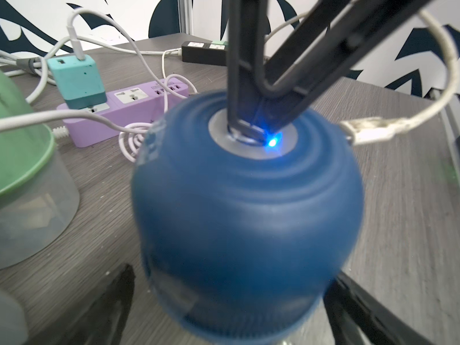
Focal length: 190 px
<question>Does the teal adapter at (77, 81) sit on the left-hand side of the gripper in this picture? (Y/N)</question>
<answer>Y</answer>
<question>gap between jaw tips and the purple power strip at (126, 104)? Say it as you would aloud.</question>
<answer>Twenty-two centimetres</answer>
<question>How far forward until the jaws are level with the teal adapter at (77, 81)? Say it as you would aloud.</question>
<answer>Sixteen centimetres</answer>
